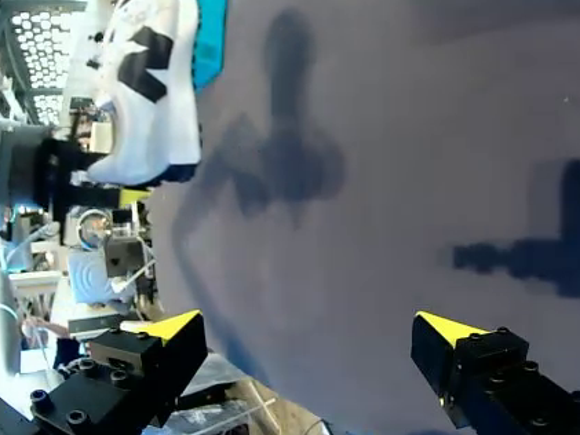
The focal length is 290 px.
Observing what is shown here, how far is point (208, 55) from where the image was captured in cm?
51.7

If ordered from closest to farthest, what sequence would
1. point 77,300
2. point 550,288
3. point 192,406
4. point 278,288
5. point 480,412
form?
1. point 480,412
2. point 550,288
3. point 278,288
4. point 192,406
5. point 77,300

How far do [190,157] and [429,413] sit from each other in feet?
1.288

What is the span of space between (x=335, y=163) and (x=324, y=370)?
11.46 inches

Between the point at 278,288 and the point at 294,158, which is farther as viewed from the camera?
the point at 278,288

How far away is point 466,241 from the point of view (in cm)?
22.9

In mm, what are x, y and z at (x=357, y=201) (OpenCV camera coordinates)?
(76, -18, 321)

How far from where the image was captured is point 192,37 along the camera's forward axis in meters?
0.265

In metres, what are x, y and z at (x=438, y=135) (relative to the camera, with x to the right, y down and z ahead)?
(0.141, -0.078, 0.242)

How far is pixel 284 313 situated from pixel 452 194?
0.303 m

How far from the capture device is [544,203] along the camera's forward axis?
6.72 inches

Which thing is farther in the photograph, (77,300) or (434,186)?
(77,300)

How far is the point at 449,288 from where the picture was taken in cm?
24.3

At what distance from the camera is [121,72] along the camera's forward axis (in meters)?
0.238

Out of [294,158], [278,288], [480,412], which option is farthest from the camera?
[278,288]

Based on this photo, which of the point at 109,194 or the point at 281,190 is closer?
the point at 109,194

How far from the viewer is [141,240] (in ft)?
8.660

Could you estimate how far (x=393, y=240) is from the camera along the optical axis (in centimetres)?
28.9

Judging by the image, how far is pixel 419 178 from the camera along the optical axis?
0.262 m

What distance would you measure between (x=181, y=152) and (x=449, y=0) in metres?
0.326

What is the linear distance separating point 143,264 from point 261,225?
8.660ft

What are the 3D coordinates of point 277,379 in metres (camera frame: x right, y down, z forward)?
(-0.026, 0.292, 0.466)

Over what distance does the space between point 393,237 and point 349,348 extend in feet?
0.529
